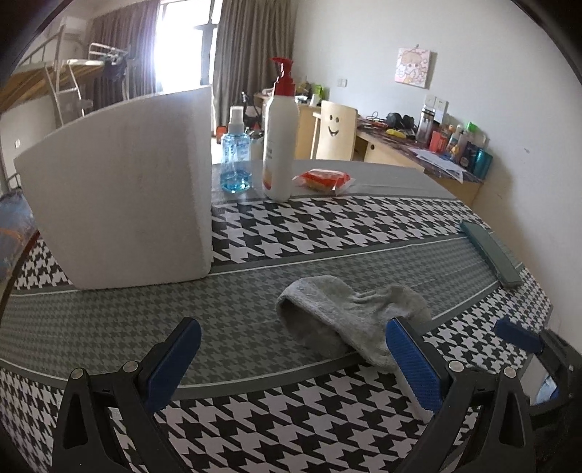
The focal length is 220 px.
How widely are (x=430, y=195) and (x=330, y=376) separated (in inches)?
17.94

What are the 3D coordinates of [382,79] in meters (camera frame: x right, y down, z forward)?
(0.688, -1.339, 1.239)

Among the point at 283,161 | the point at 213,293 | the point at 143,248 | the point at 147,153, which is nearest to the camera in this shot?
the point at 147,153

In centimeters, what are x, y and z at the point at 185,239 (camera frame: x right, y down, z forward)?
(-8.4, -1.1, 16.1)

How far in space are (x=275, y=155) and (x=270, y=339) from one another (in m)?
0.218

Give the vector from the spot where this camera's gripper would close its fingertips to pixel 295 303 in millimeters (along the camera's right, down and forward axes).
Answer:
(2, -3, 13)

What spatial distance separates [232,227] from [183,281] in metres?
0.093

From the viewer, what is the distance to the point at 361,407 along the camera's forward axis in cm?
12.7

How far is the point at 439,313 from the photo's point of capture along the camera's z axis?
193 mm

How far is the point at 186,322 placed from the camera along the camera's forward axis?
9.5 centimetres

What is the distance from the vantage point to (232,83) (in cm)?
258.0

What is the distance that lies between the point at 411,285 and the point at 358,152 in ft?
3.298

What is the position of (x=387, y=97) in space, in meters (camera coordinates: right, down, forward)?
(0.706, -1.161, 1.263)

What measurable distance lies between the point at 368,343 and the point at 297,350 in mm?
54

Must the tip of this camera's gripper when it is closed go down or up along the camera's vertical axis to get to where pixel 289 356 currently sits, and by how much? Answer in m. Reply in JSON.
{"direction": "down", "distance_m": 0.042}

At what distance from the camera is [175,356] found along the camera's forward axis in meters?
0.078

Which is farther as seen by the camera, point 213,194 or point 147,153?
point 213,194

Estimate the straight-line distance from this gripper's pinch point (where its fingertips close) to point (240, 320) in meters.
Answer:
0.063

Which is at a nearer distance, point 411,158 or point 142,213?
point 142,213

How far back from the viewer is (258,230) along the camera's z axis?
259mm

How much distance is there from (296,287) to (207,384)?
9.7cm

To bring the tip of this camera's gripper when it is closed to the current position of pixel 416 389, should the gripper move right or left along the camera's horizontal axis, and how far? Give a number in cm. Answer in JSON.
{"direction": "right", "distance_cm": 5.1}

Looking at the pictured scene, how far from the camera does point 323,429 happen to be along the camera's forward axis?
11.5 centimetres

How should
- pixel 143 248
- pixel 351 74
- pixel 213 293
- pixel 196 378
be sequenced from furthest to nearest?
pixel 351 74 > pixel 213 293 > pixel 143 248 > pixel 196 378

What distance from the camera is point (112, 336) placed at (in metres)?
0.137

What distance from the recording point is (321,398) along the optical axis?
5.20 inches

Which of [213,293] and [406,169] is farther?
[406,169]
